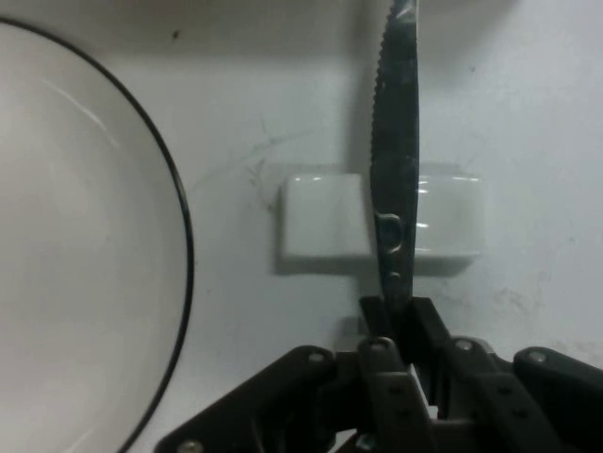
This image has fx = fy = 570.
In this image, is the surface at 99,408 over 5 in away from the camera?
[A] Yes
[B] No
A
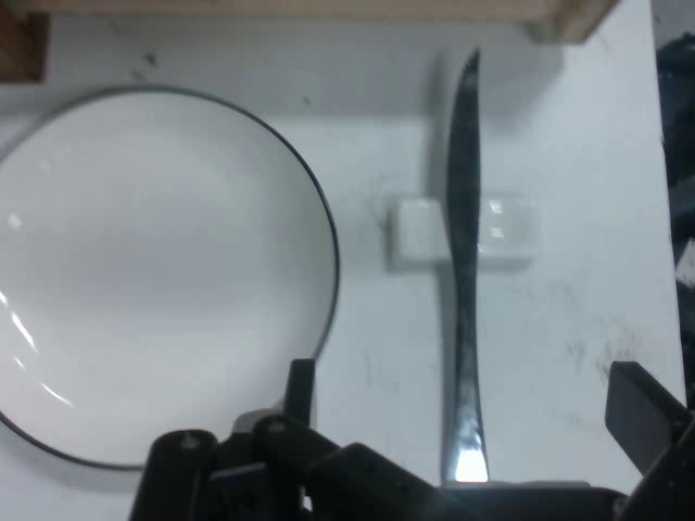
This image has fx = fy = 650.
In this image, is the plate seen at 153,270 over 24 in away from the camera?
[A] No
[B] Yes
A
